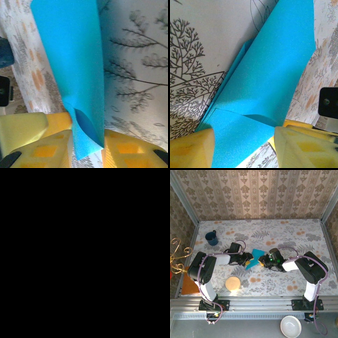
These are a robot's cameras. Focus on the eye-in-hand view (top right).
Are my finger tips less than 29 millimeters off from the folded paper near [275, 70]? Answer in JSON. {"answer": false}
